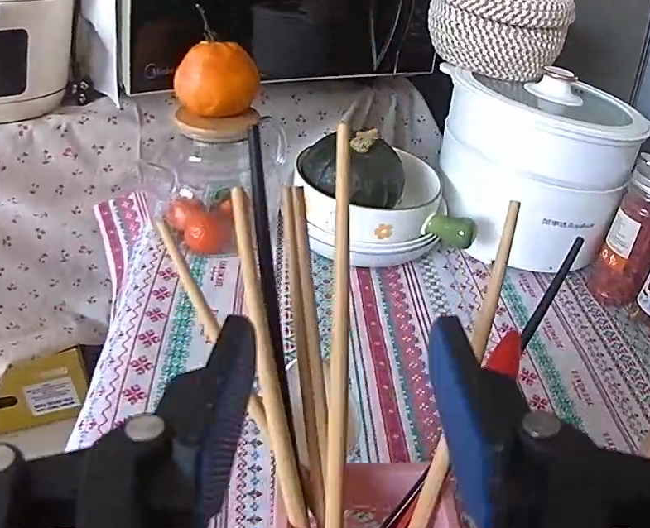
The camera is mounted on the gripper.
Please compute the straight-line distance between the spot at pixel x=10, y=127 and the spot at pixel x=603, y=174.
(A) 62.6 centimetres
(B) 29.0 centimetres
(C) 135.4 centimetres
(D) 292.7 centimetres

(A)

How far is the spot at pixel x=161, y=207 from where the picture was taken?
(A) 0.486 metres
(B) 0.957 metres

(A)

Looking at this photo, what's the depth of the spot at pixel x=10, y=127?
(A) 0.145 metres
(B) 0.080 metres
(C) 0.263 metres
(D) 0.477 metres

(D)

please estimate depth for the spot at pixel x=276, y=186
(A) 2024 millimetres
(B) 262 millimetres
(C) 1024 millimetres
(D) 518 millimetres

(D)

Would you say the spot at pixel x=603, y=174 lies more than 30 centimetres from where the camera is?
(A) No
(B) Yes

(B)

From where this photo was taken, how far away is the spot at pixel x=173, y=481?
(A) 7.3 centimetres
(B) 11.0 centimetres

(A)

